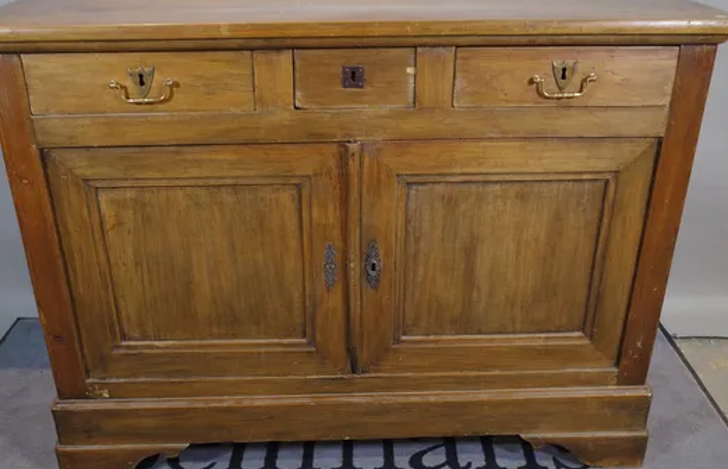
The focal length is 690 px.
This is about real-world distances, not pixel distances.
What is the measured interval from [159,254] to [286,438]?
52 centimetres

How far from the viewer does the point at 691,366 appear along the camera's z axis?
6.40ft

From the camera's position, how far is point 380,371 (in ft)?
4.98

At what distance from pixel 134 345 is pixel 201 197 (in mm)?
376

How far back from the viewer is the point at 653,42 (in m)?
1.22

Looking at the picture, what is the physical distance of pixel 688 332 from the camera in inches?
83.6

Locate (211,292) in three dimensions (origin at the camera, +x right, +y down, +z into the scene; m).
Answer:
(-0.31, 0.12, 1.43)

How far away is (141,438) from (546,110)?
111cm

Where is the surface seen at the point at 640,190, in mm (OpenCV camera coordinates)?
(537, -85, 1355)

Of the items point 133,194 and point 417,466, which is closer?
point 133,194

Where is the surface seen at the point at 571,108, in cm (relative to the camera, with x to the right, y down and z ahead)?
(38, -23, 127)

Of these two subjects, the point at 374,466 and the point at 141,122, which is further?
the point at 374,466

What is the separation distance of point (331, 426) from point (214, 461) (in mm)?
304

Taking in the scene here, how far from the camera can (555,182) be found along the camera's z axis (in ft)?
4.41

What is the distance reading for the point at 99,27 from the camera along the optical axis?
1144mm

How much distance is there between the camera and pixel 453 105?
1259 millimetres

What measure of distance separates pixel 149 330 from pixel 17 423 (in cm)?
56

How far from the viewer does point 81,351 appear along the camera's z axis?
57.5 inches

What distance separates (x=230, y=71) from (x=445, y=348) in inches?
28.5

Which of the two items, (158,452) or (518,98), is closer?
(518,98)

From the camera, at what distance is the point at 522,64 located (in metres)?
1.23
